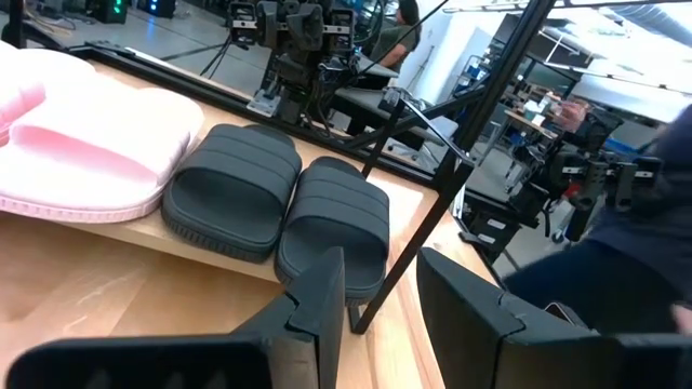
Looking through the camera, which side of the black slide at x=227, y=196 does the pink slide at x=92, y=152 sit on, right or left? Left.
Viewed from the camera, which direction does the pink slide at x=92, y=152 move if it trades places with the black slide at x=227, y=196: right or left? Right.
